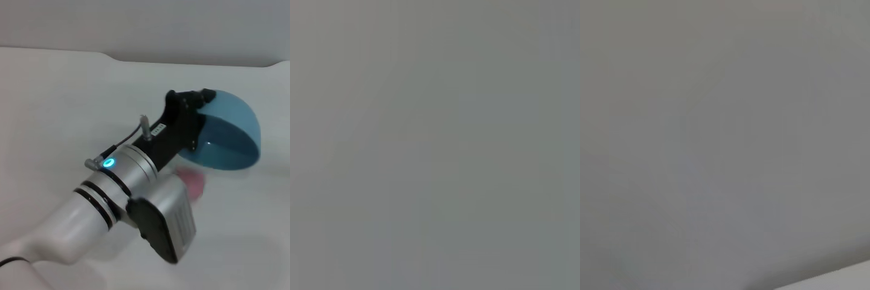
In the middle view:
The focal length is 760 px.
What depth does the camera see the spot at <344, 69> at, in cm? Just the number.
61.5
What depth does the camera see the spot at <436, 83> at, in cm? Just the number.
62.0
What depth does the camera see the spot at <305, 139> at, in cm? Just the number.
58.2
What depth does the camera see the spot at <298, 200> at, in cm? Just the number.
55.8
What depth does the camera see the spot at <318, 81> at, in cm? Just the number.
60.7
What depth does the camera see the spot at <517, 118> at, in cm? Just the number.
61.4
